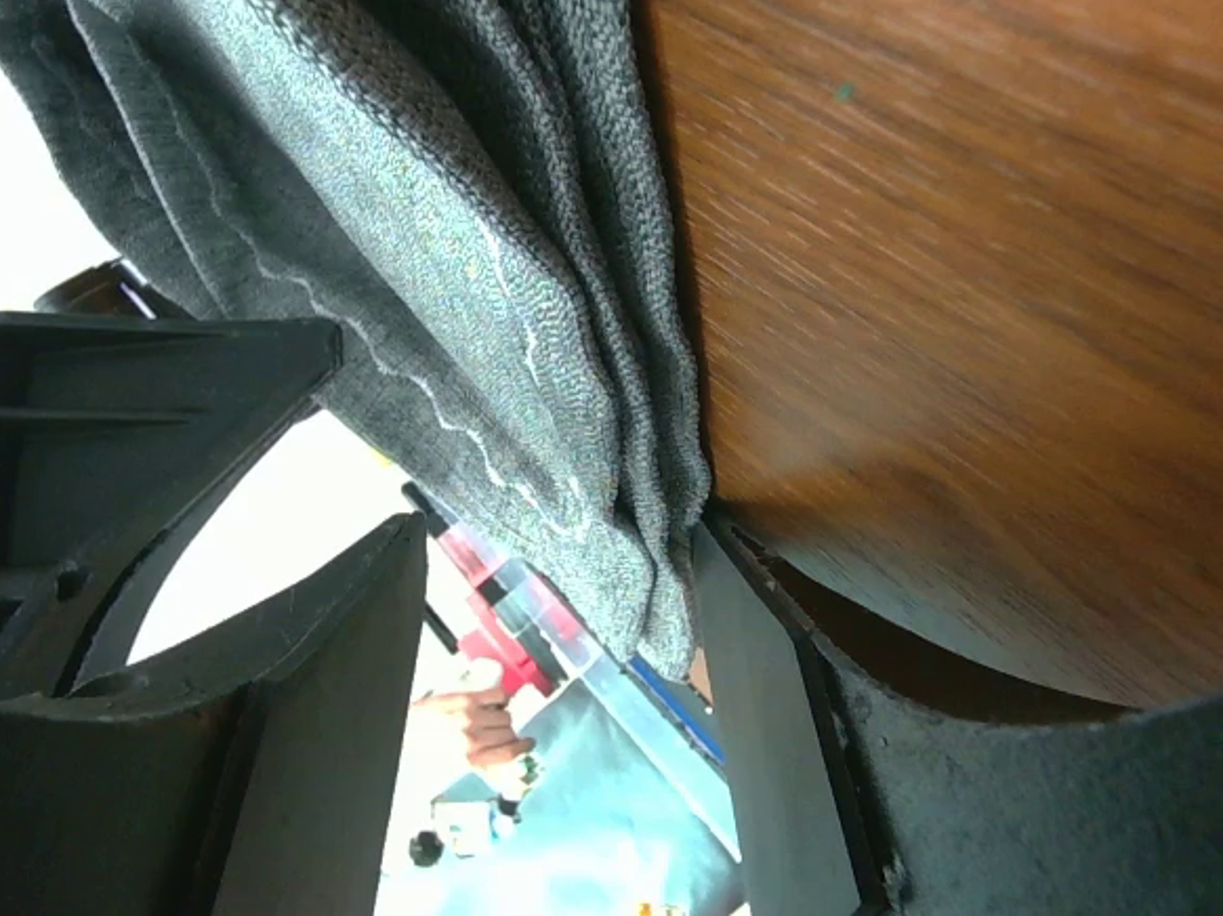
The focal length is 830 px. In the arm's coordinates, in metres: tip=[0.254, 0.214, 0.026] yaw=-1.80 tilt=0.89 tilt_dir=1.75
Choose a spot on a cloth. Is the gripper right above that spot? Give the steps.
Cloth: at (198, 87)
Where the gripper would land: (575, 510)
Gap right in the picture ≈ -0.101 m
Gap up in the picture ≈ 0.028 m
Picture right, in the arm's axes = (cos(yaw), sin(yaw)) = (cos(-1.80), sin(-1.80)) = (-0.227, -0.974)
Picture up, in the arm's axes = (-sin(yaw), cos(yaw)) = (0.974, -0.227)
Move = gap right × picture right + gap up × picture up = -0.101 × (-0.227, -0.974) + 0.028 × (0.974, -0.227) = (0.050, 0.092) m
Target = tip + move = (0.254, 0.214) + (0.050, 0.092) = (0.304, 0.306) m
Length of the move = √(0.050² + 0.092²) = 0.105 m
Lined up (within 0.02 m)? 0.105 ≥ 0.02, so no
